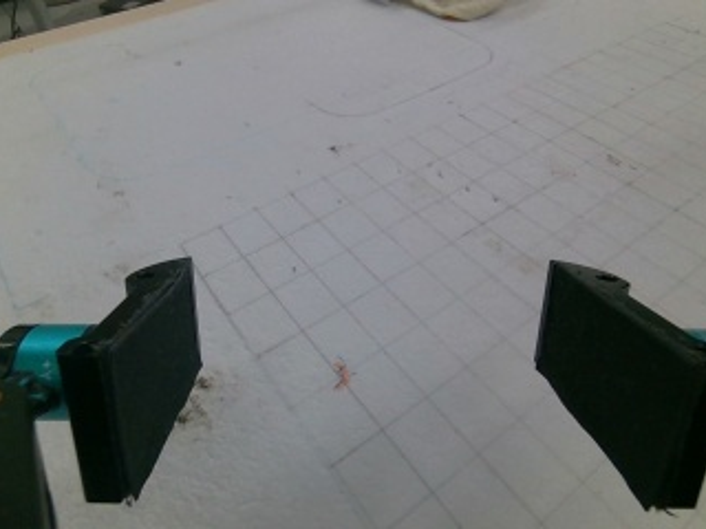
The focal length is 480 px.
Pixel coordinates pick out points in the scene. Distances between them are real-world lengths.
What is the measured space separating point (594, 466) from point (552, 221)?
11.2 centimetres

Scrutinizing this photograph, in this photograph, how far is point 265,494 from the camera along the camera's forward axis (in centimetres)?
14.4

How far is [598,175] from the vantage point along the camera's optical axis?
25.2 cm

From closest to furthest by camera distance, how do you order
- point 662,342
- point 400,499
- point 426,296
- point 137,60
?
point 662,342 → point 400,499 → point 426,296 → point 137,60

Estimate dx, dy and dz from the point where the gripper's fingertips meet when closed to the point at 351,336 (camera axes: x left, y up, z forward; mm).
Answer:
(3, -20, 69)

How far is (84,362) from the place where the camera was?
0.204ft

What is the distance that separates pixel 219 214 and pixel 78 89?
17.2 centimetres

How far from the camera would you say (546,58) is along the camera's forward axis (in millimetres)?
339

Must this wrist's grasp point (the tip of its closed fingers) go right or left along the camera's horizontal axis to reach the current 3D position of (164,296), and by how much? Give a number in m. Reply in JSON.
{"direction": "left", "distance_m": 0.036}

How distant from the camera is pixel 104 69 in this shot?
0.326 m

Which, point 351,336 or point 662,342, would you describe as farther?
point 351,336

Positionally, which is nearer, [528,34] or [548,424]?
[548,424]

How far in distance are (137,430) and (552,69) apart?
0.345 metres

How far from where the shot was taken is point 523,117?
28.7 centimetres

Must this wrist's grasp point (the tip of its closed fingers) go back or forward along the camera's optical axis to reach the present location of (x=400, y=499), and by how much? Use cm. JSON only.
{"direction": "forward", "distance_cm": 3.1}

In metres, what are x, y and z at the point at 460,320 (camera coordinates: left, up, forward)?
(-0.041, -0.022, 0.189)

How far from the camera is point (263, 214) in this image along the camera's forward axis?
0.744 feet

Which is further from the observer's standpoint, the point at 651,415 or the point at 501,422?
the point at 501,422

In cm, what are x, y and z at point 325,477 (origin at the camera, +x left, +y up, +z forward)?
(0.9, -6.6, 14.8)

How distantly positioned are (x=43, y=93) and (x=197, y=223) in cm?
18.1

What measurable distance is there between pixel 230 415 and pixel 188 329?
0.076 m

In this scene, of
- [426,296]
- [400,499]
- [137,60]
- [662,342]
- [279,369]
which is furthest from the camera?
[137,60]

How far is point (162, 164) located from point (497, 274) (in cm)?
18.0

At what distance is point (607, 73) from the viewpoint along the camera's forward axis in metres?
0.325

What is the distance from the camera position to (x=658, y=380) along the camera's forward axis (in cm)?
7.4

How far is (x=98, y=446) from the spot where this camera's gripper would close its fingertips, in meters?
0.065

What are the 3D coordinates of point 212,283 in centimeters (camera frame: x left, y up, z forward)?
(5.9, -0.8, 19.8)
